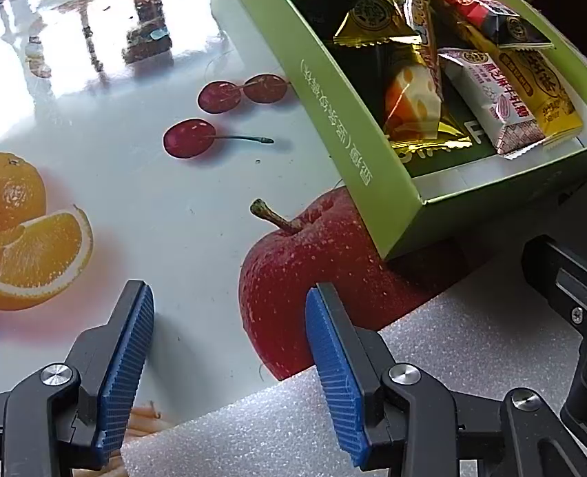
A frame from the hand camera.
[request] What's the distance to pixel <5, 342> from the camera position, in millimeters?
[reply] The depth is 110 millimeters.
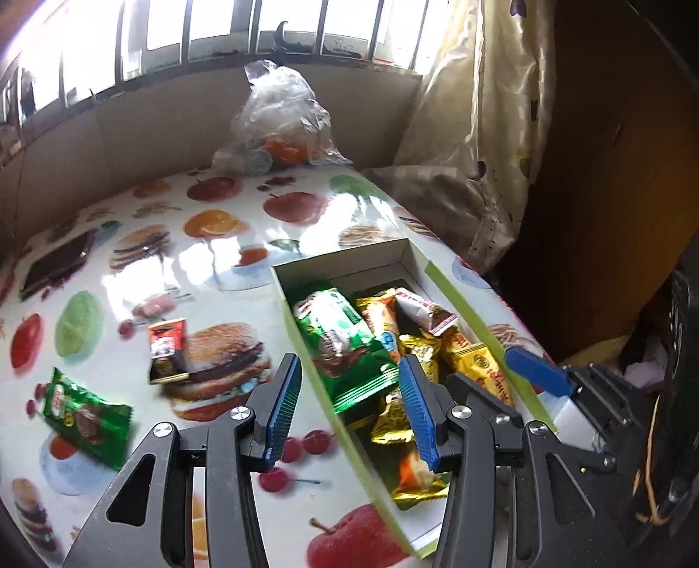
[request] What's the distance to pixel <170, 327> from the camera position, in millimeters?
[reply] The depth is 203 millimeters.
